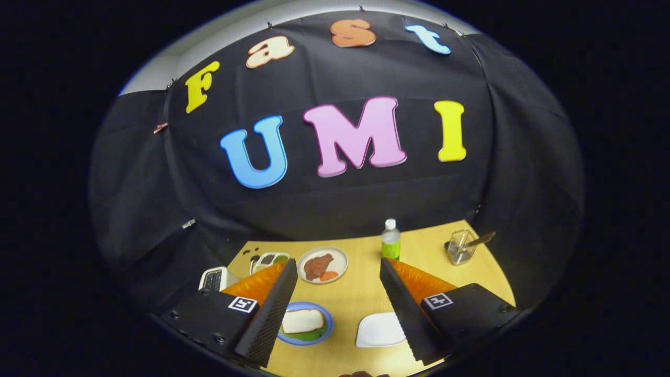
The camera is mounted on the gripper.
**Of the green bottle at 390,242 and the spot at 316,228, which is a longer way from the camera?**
Farther: the spot at 316,228

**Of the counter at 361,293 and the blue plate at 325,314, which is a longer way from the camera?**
Farther: the counter

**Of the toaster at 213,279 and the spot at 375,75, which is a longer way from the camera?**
Farther: the spot at 375,75

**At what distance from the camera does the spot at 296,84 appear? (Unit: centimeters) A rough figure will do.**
Depth: 52cm.

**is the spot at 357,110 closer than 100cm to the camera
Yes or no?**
yes

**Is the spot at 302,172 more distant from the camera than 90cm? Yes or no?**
no

